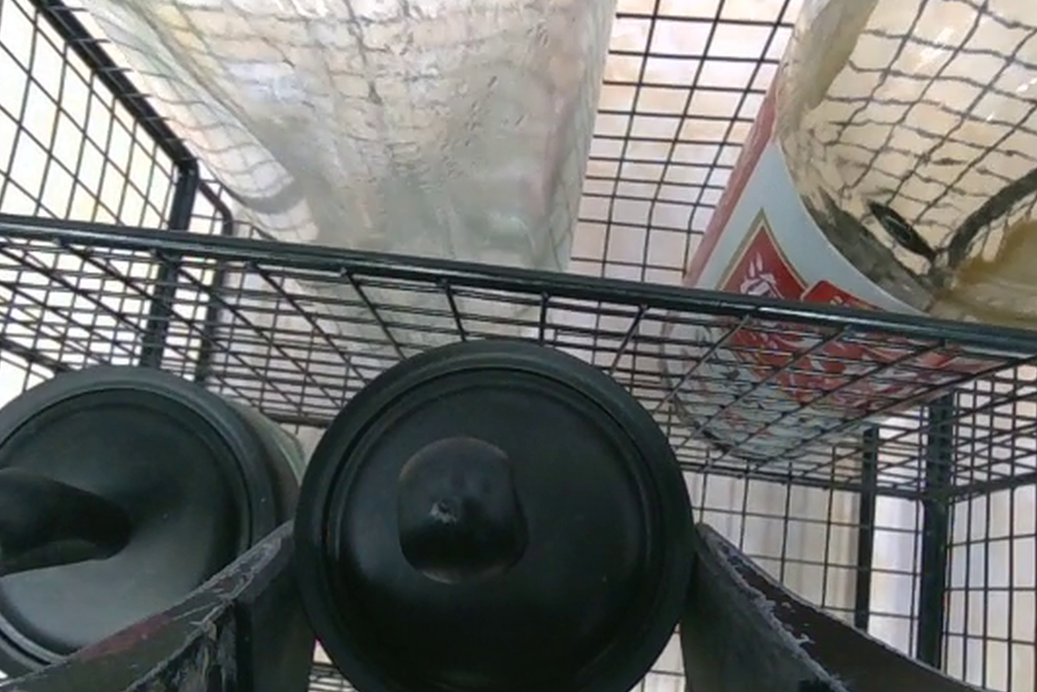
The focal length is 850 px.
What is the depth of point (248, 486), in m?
0.157
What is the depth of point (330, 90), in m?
0.094
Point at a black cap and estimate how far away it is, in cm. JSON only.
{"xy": [492, 517], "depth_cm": 11.0}
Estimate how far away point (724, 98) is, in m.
0.320
